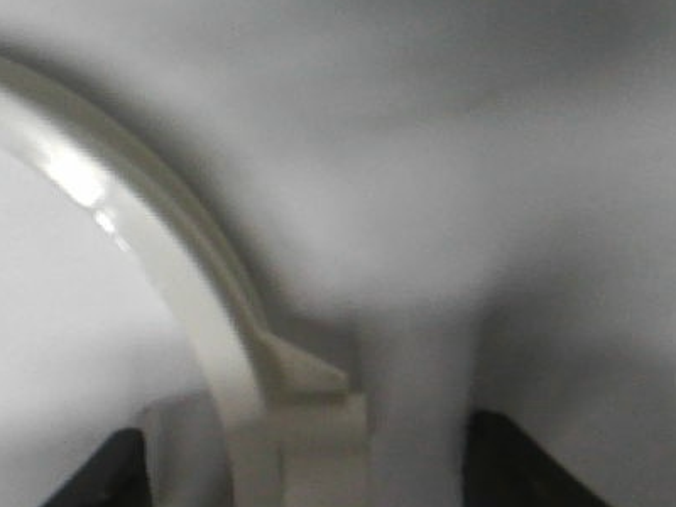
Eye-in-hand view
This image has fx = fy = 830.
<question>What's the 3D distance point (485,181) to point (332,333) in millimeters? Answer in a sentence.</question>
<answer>The real-world distance between point (485,181) and point (332,333) is approximately 30 mm.</answer>
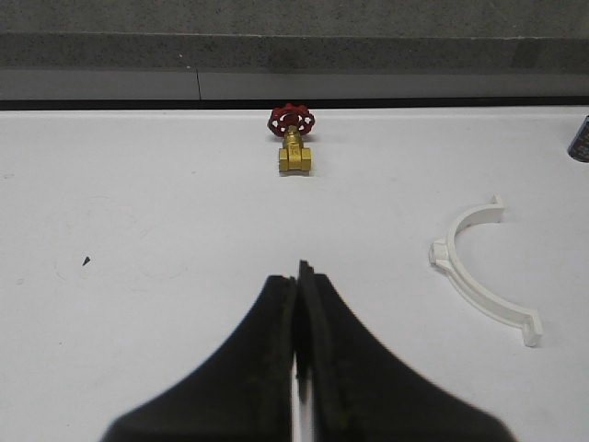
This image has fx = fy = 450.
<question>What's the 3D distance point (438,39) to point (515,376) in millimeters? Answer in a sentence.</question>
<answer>The real-world distance between point (438,39) and point (515,376) is approximately 353 mm.</answer>
